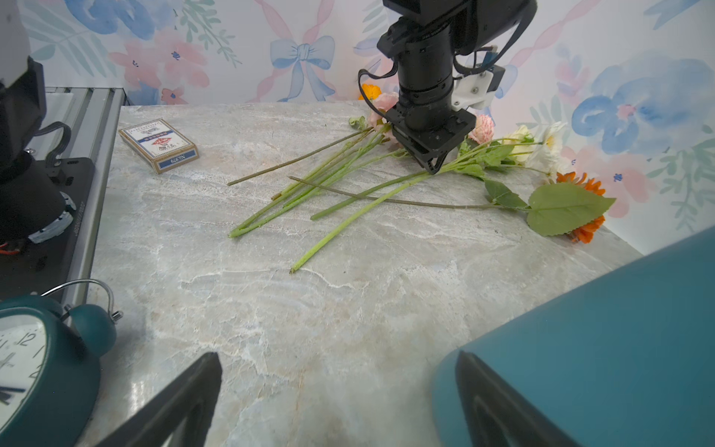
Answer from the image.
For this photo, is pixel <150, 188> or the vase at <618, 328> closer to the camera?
the vase at <618, 328>
